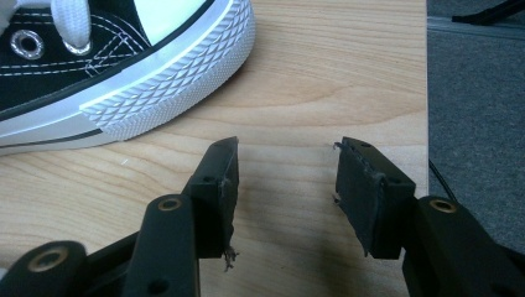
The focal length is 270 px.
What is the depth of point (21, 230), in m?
0.114
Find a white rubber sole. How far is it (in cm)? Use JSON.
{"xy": [131, 102], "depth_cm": 11.1}
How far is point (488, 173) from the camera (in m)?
0.733
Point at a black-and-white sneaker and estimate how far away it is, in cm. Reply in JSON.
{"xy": [112, 63], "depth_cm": 10.5}
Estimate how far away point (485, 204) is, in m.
0.693
